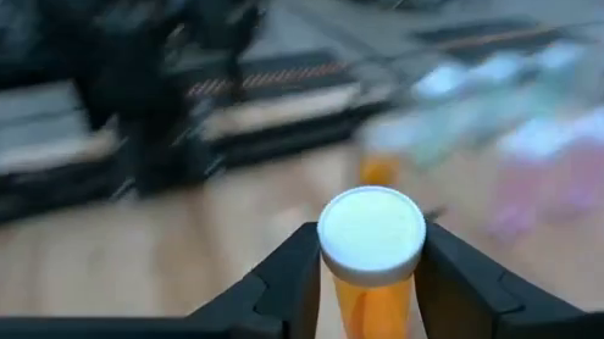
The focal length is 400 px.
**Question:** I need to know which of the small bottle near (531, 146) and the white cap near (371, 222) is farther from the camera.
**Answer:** The small bottle.

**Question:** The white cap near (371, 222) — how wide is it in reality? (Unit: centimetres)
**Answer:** I'd estimate 2.5 centimetres.

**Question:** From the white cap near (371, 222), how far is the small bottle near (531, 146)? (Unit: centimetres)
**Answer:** My estimate is 14.7 centimetres.

